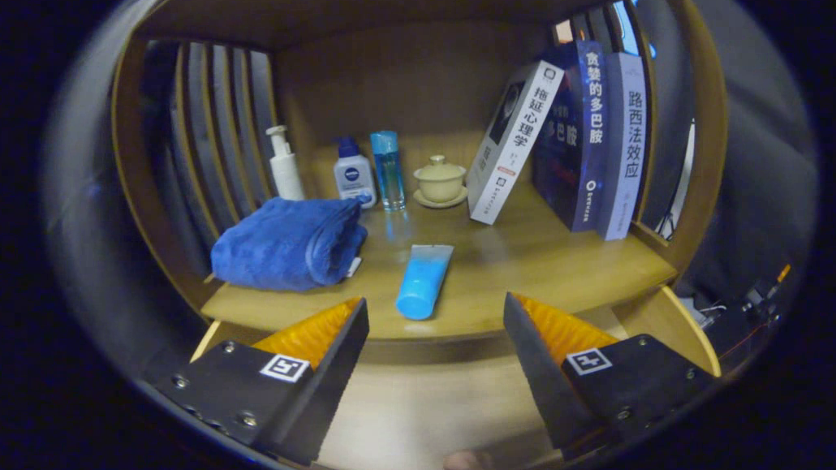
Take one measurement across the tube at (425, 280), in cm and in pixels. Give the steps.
Real size ≈ 3.5 cm
Endpoints: (403, 274), (442, 285)
Size in pixels = √((442 − 403)² + (285 − 274)²) = 41 px
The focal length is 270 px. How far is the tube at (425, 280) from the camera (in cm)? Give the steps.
Depth = focal length × real size ÷ size in pixels = 270 × 3.5 ÷ 41 = 23.0 cm
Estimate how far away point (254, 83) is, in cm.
34.5
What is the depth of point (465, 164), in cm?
49.9
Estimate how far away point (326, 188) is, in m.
0.51
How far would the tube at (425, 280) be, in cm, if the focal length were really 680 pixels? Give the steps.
Depth = focal length × real size ÷ size in pixels = 680 × 3.5 ÷ 41 = 58.0 cm
